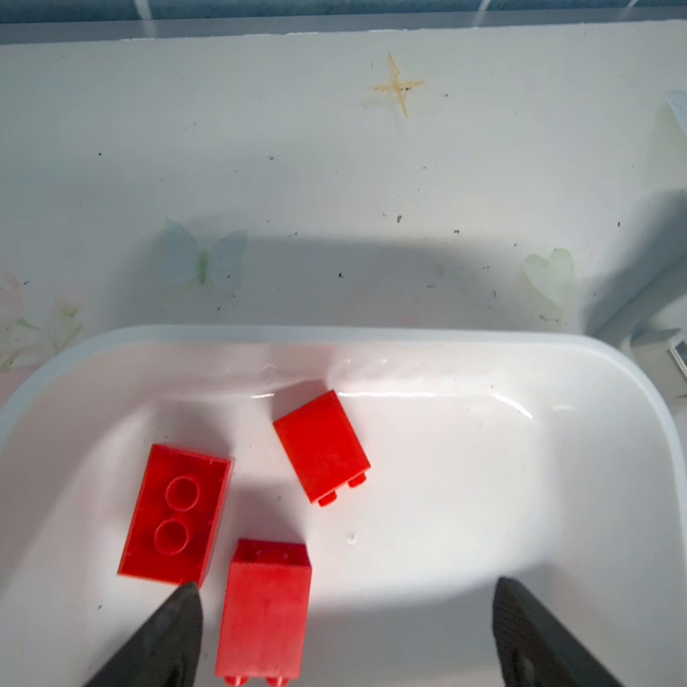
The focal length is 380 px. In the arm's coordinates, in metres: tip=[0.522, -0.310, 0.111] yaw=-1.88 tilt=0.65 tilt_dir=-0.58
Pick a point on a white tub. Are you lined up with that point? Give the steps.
White tub: pixel (495, 488)
Where the gripper would land, going straight down: (304, 521)
Gap right in the image ≈ 0.099 m
Gap up in the image ≈ 0.012 m
Image right, in the arm's axes = (cos(yaw), sin(yaw)) = (cos(-1.88), sin(-1.88)) = (-0.304, -0.953)
Image up, in the arm's axes = (-sin(yaw), cos(yaw)) = (0.953, -0.304)
Move = gap right * image right + gap up * image up = 0.099 * (-0.304, -0.953) + 0.012 * (0.953, -0.304) = (-0.019, -0.098) m
Target = tip + move = (0.522, -0.310) + (-0.019, -0.098) = (0.503, -0.408) m
Distance to move = sqrt((-0.019)^2 + (-0.098)^2) = 0.100 m
Lined up (within 0.02 m)? 0.100 >= 0.02, so no
